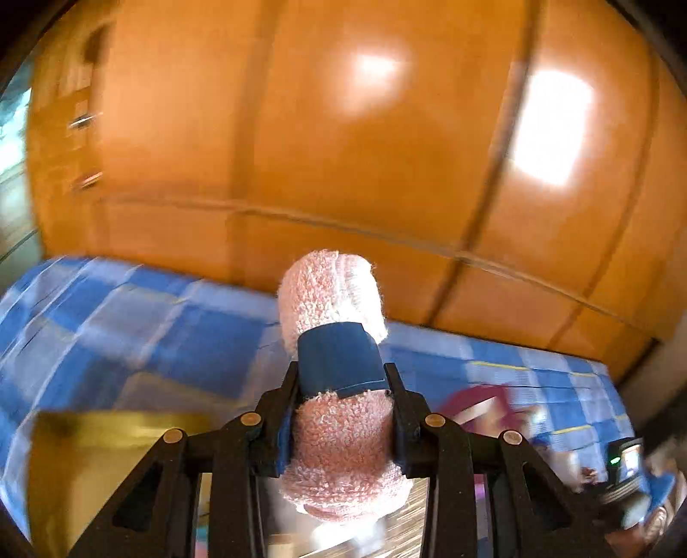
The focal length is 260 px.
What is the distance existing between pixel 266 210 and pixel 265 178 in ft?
0.172

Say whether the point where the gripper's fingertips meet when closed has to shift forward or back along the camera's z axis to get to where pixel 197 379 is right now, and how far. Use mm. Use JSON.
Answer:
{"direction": "forward", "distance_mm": 171}

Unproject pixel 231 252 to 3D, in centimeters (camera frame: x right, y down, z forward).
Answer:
(-19.4, -8.3, 43.3)

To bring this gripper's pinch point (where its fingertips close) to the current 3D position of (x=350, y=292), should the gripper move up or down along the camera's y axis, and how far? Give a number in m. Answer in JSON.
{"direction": "up", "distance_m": 0.038}

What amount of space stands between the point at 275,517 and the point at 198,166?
1.591 feet

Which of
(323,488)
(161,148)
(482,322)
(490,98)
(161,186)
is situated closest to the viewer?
(323,488)

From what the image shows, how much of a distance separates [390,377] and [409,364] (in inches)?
12.72

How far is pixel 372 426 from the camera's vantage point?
81 mm

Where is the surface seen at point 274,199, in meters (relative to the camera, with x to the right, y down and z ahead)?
(-0.103, -0.152, 0.372)

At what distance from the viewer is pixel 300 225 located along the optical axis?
0.396m

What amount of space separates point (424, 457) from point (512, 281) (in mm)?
475

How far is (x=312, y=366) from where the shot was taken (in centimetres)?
9.7

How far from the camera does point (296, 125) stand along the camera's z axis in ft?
0.990

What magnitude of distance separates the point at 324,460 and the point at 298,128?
0.372 m

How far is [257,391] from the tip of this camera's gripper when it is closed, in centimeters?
22.7

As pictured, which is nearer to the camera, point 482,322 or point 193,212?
point 193,212

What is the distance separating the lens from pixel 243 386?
31.3 cm

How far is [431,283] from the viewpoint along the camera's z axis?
44.5 cm

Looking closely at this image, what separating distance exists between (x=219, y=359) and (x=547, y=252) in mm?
585

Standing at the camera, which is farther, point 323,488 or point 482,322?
point 482,322

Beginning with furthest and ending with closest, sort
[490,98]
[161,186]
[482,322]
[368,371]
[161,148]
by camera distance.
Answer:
[482,322] > [161,186] > [161,148] > [490,98] > [368,371]

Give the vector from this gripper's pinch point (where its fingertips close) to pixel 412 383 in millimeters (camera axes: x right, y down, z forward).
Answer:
(106, 92, 242)

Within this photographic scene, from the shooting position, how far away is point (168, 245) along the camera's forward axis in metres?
0.429

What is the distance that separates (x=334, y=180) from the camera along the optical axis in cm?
35.1

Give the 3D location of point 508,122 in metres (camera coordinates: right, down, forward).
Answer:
(0.243, -0.259, 0.262)

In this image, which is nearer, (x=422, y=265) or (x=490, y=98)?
(x=490, y=98)

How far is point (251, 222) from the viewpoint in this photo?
1.303 feet
